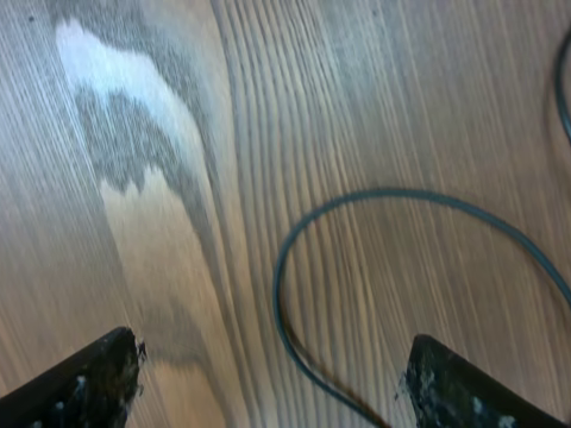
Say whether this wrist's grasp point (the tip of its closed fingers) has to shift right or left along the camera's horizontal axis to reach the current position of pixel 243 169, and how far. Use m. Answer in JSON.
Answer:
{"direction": "left", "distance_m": 0.022}

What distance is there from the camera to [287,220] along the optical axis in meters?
0.225

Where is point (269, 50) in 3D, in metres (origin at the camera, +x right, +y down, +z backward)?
(-0.009, -0.089, -0.210)

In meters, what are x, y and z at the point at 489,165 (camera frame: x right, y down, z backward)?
(0.106, -0.025, -0.203)

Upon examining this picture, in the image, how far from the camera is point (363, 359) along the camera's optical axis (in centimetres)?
23.3

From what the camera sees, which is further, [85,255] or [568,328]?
[85,255]

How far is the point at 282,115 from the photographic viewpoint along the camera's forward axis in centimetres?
21.5

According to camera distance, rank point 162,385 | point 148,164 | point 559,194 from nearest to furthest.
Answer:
1. point 559,194
2. point 148,164
3. point 162,385

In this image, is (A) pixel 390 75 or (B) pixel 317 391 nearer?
(A) pixel 390 75

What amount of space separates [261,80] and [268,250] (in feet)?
0.319

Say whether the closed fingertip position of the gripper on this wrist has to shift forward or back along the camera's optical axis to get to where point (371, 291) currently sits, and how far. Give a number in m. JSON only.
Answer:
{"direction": "forward", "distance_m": 0.129}

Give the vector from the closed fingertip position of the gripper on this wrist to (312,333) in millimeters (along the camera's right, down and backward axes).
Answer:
(19, 39, -140)

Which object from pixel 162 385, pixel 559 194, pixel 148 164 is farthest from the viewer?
pixel 162 385

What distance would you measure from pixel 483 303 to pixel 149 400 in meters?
0.225

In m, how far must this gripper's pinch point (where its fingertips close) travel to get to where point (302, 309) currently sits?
0.141

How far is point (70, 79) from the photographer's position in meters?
0.232

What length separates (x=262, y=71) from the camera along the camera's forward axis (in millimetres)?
213

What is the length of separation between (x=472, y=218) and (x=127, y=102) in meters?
0.208

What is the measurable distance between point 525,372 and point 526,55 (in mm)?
171

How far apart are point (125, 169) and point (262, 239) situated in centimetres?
9.6

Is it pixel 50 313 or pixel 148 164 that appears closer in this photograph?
pixel 148 164

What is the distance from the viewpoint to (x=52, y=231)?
0.253m

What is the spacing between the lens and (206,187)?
0.230m

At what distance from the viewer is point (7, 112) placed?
243 mm

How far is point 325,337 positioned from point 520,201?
0.432ft

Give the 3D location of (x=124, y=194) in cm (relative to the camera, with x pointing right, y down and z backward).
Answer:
(-10.1, -1.2, -23.9)

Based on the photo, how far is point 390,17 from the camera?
198 millimetres
